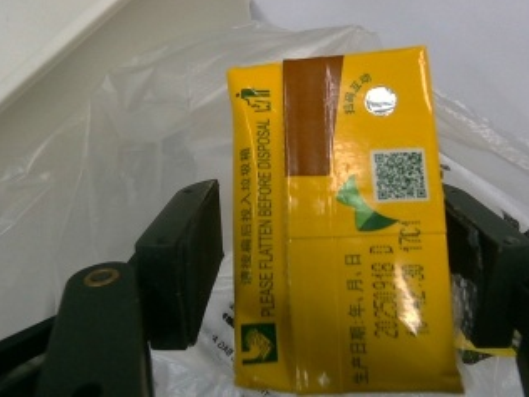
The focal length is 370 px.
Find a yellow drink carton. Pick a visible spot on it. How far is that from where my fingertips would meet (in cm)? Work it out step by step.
Where the fingertips would meet: pixel (326, 216), depth ≈ 11.2 cm
Yellow drink carton: pixel (345, 221), depth ≈ 6.5 cm
Forward = object depth − fingertip depth = 6.5 − 11.2 = -4.7 cm
Right of the fingertips ≈ 0.0 cm
Down from the fingertips ≈ -0.2 cm
Distance = √(forward² + right² + down²) = √((-4.7)² + 0.0² + (-0.2)²) = 4.7 cm
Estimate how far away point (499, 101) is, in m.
0.177
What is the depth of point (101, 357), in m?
0.050
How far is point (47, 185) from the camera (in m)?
0.126
